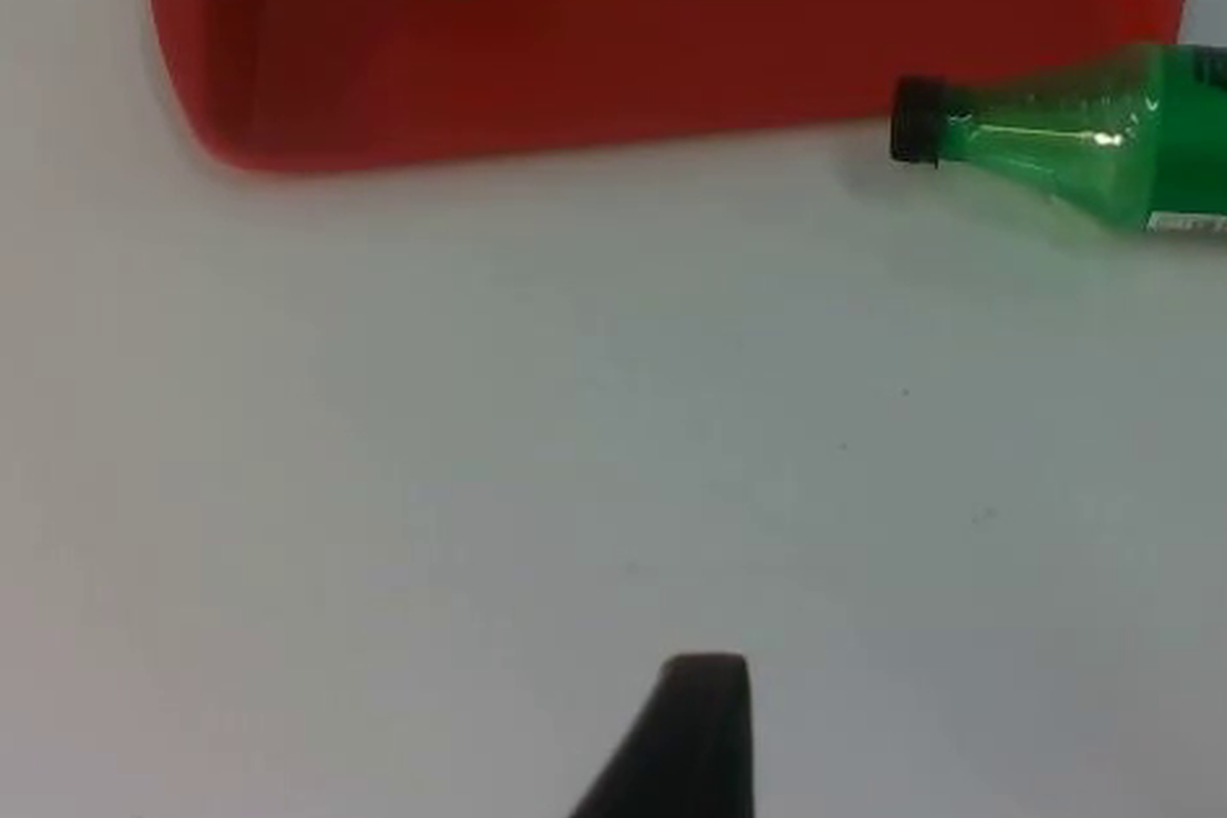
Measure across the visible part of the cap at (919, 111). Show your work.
Real size ≈ 2.8 cm
Endpoints: (913, 163), (923, 78)
Size in pixels = √((923 - 913)² + (163 - 78)²) = 86 px
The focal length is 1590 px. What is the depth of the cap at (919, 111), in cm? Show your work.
Distance from the camera = focal length × real size / size in pixels = 1590 × 2.8 / 86 = 51.8 cm
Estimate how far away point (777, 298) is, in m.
0.514
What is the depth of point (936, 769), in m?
0.411
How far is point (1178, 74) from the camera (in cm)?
49.5
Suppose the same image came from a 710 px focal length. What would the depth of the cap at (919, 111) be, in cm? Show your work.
Distance from the camera = focal length × real size / size in pixels = 710 × 2.8 / 86 = 23.1 cm
